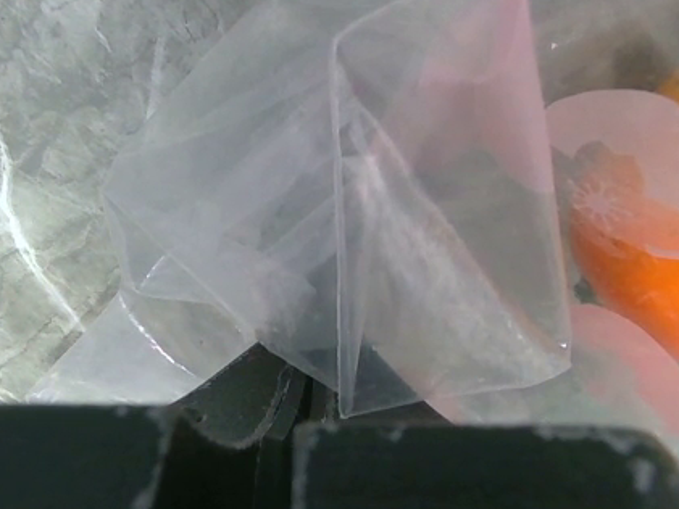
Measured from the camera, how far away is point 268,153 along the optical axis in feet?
0.422

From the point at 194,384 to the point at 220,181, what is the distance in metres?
0.061

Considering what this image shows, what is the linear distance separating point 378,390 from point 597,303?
8.3 cm

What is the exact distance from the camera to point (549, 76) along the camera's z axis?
4.84 inches

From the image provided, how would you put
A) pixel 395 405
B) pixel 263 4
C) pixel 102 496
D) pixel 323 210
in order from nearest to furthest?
pixel 102 496 < pixel 395 405 < pixel 263 4 < pixel 323 210

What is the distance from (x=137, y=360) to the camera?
163 mm

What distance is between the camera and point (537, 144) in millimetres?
130

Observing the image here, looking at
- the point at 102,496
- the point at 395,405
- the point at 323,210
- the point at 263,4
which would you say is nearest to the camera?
the point at 102,496

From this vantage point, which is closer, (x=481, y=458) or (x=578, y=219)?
(x=481, y=458)

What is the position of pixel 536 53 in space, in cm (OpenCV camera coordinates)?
(3.8, -3.9, 12.0)

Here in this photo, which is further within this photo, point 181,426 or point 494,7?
point 494,7

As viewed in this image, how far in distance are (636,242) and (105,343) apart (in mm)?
128

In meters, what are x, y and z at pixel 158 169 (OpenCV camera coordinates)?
(-0.037, -0.017, 0.129)

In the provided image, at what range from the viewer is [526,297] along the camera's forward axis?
0.148 meters

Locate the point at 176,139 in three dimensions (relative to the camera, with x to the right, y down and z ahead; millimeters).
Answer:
(-33, -23, 126)

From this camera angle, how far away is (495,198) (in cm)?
13.7

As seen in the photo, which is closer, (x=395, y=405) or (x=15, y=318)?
(x=395, y=405)

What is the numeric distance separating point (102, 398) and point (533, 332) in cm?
11.3

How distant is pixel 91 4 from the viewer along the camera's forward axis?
0.109m

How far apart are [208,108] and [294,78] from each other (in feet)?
0.059

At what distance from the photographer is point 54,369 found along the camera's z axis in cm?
16.4

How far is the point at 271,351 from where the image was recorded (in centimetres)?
10.2
